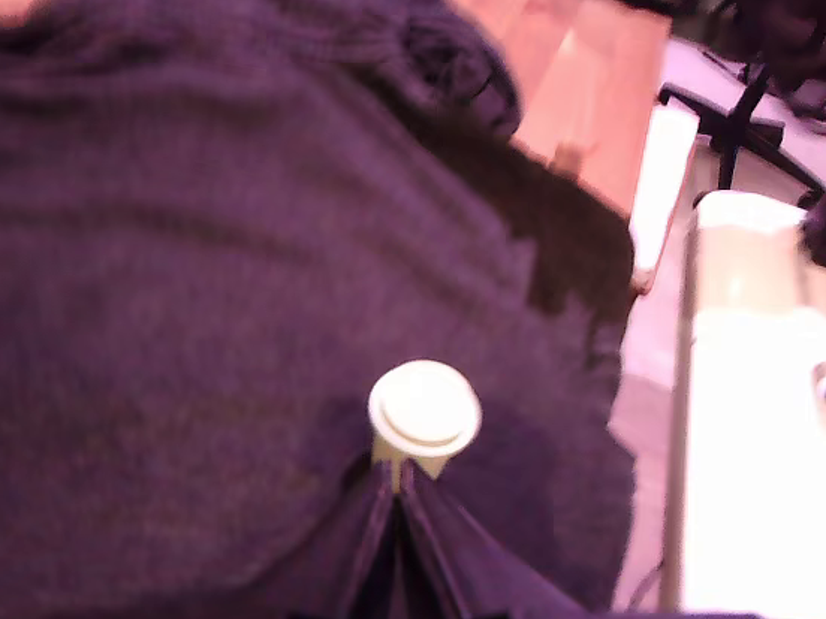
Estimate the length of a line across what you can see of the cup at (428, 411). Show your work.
Real size ≈ 4.1 cm
Opposite edges: (373, 453), (468, 383)
Apparent size = √((468 − 373)² + (453 − 383)²) = 118 px
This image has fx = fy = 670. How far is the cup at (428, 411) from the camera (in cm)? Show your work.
Distance from the camera = focal length × real size / apparent size = 670 × 4.1 / 118 = 23.3 cm
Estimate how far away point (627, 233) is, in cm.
37.2
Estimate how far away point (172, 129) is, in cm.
33.8
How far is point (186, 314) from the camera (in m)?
0.282
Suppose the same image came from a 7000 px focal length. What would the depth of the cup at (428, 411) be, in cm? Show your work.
Distance from the camera = focal length × real size / apparent size = 7000 × 4.1 / 118 = 243.2 cm
